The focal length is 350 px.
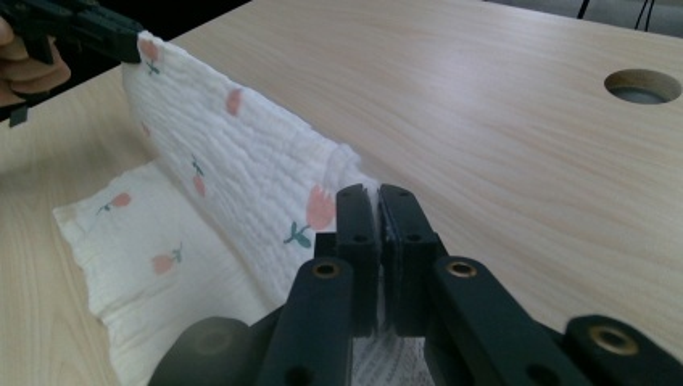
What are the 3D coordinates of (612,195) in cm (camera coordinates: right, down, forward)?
(17.2, 0.2, 22.0)

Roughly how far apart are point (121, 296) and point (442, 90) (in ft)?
1.011

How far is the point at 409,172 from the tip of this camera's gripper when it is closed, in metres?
0.161

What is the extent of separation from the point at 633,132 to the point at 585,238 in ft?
0.350

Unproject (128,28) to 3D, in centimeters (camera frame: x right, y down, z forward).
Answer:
(-15.4, -11.9, 25.2)

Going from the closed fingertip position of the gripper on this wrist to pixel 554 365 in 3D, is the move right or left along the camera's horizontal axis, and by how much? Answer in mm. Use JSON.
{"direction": "right", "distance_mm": 20}

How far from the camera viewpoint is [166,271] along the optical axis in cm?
24.7

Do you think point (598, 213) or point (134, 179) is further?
point (134, 179)

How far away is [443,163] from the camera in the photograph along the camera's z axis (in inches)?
10.43

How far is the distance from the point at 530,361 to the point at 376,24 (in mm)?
460

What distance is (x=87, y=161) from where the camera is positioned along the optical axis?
36.3 cm

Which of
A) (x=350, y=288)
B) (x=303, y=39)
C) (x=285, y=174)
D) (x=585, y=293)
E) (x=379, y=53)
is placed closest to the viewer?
(x=350, y=288)

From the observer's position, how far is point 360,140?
0.984 ft

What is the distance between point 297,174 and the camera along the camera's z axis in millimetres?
134

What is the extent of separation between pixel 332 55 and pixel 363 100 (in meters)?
0.106

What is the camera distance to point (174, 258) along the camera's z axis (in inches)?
9.99

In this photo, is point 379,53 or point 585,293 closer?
point 585,293

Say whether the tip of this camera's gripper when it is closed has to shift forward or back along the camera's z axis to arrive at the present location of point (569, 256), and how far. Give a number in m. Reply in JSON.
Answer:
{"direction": "forward", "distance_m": 0.087}

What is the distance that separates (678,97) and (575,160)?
0.105 metres

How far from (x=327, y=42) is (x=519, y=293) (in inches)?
14.20

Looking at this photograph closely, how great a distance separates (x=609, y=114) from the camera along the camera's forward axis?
0.870ft

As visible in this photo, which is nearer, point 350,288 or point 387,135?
point 350,288

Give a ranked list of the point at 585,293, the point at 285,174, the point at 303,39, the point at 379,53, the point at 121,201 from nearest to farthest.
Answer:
1. the point at 285,174
2. the point at 585,293
3. the point at 121,201
4. the point at 379,53
5. the point at 303,39

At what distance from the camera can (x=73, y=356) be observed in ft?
0.714

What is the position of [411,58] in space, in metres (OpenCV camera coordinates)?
(0.075, -0.143, 0.371)

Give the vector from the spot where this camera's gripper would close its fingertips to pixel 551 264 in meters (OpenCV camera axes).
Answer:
(0.111, 0.035, 0.086)

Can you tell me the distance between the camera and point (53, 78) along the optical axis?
29.9 cm
